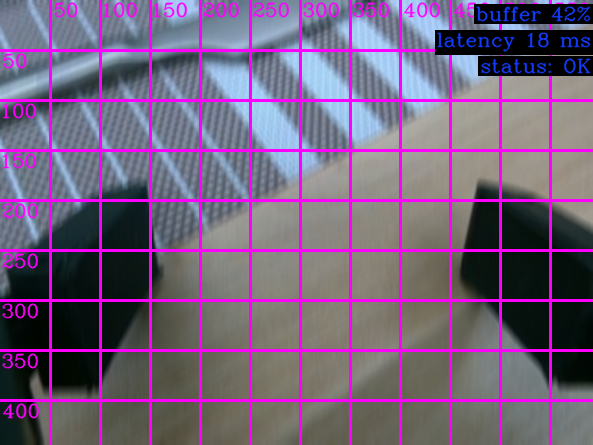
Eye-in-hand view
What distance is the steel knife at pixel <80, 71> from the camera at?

117 millimeters

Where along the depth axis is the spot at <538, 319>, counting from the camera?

74 millimeters

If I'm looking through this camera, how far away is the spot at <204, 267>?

100 millimeters

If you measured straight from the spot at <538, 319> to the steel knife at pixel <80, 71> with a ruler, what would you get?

132 millimeters

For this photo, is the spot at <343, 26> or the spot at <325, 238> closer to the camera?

the spot at <325, 238>

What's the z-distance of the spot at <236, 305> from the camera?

97 millimeters

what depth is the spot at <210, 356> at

92 millimeters

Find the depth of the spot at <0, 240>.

100 millimeters

